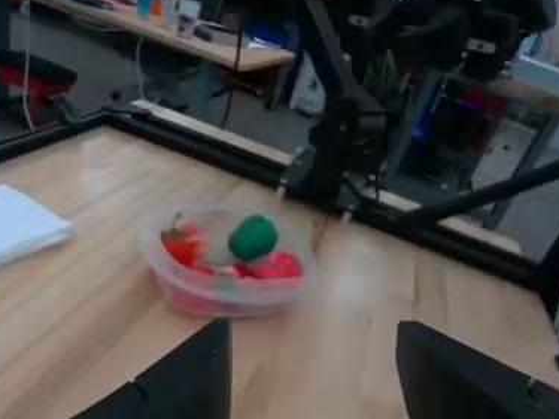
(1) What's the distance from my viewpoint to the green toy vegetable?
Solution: About 0.525 m.
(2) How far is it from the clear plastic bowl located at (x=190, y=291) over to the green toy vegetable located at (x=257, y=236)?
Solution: I get 0.130 m.
